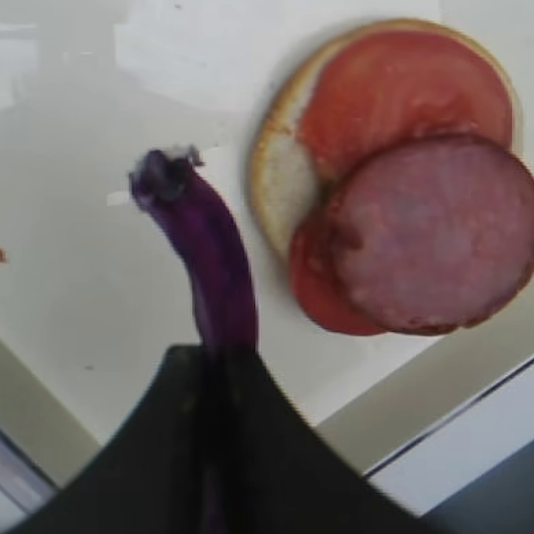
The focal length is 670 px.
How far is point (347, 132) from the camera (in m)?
0.191
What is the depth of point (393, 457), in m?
0.229
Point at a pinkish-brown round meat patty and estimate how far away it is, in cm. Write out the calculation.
Position in the image: (437, 224)
Endpoints: (414, 141), (460, 325)
Apparent size = sqrt((460 - 414)^2 + (325 - 141)^2) = 190 px
True size: about 5.5 cm
Depth = focal length * true size / apparent size = 670 * 5.5 / 190 = 19.4 cm
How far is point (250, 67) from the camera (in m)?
0.201
